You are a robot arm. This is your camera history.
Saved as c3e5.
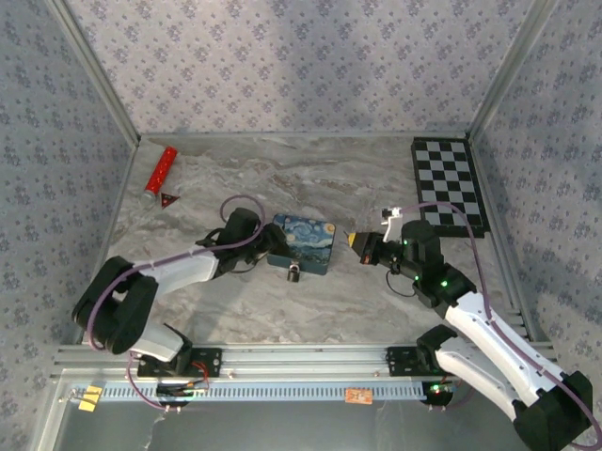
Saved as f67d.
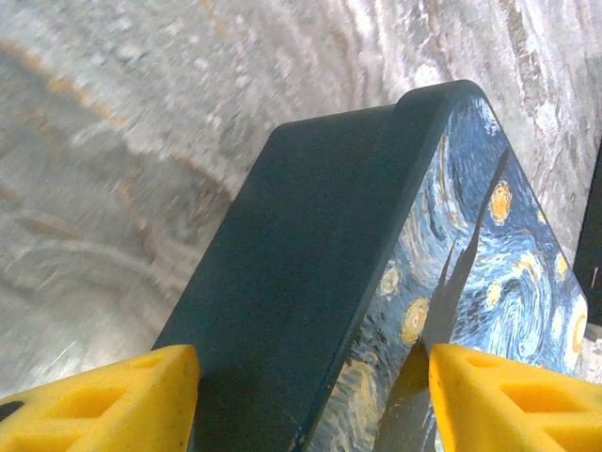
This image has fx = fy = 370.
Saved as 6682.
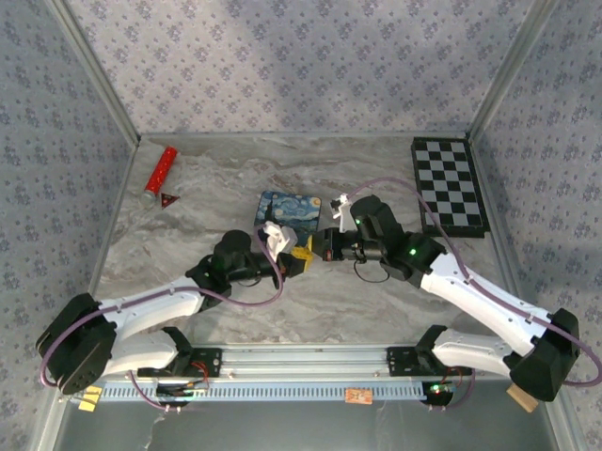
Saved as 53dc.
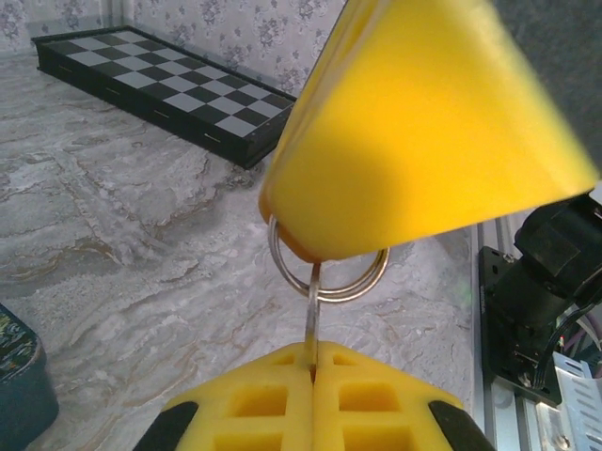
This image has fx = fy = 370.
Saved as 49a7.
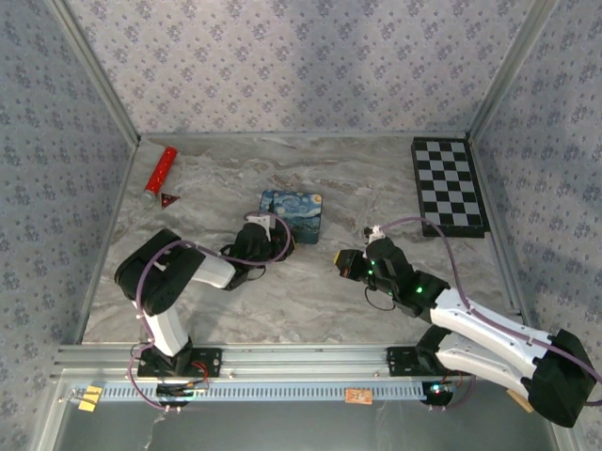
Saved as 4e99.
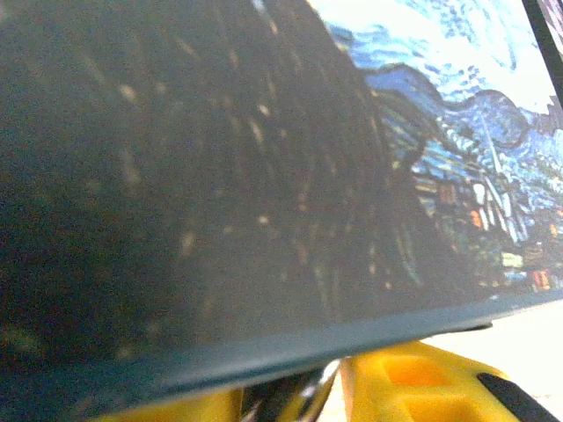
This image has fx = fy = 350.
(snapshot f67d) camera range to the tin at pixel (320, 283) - 8.2 centimetres
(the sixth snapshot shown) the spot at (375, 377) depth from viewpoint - 6.2 centimetres
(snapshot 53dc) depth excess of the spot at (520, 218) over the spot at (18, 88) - 10.4 centimetres
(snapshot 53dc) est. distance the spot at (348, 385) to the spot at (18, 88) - 58.2 centimetres
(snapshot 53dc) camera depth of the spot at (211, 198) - 41.2 centimetres
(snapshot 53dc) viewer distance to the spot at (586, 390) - 35.7 centimetres
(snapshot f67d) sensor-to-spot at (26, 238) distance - 9.6 centimetres
